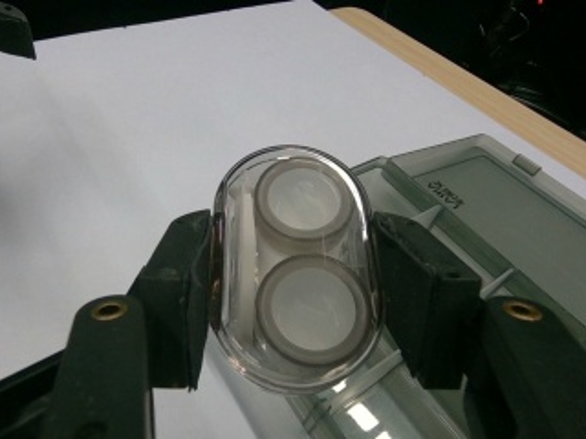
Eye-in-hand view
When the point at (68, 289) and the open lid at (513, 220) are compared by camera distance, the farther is the open lid at (513, 220).
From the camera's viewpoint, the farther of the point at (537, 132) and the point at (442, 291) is the point at (537, 132).
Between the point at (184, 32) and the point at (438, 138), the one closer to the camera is the point at (438, 138).
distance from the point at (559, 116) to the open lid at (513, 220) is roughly 157.4 cm
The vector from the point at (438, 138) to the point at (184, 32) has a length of 28.2 cm.
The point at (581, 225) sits 30.0 cm from the camera.
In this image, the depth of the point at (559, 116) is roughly 156.8 cm.
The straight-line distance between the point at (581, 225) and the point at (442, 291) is 29.1 cm.
